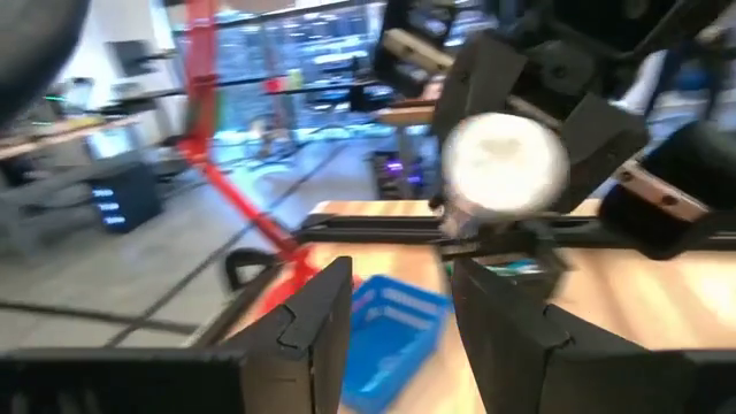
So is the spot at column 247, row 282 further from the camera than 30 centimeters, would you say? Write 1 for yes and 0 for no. 1
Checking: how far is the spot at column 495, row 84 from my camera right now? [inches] 6.2 inches
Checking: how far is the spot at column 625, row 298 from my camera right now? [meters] 0.456 meters
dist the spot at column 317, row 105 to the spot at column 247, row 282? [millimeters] 3992 millimeters
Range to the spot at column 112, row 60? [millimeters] 3582 millimeters
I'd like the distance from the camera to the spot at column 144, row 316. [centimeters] 195.3 centimeters
